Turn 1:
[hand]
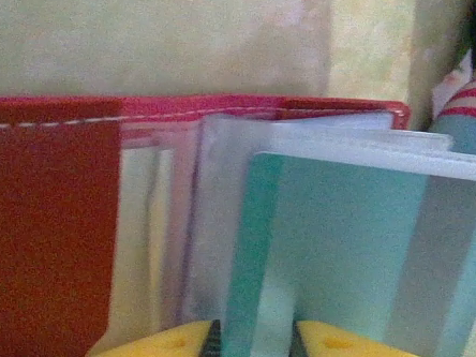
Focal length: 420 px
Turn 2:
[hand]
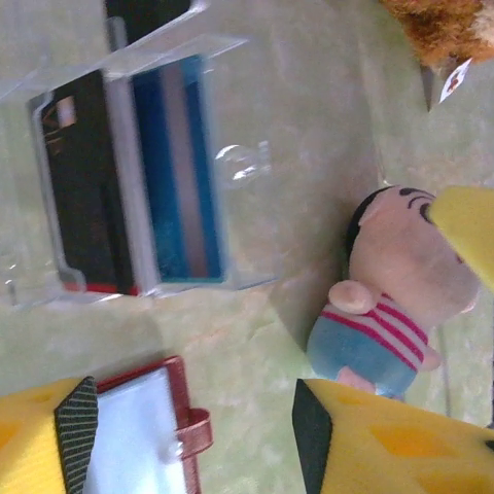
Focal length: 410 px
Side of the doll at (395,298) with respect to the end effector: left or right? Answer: right
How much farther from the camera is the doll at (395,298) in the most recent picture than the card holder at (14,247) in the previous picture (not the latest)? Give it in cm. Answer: 23.0 centimeters
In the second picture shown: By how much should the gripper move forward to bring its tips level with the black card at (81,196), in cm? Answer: 9.2 centimeters
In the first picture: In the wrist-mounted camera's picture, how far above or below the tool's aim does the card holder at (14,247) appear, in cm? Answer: 3.7 centimeters up
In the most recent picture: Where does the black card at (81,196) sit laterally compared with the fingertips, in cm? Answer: 4.9 centimeters left
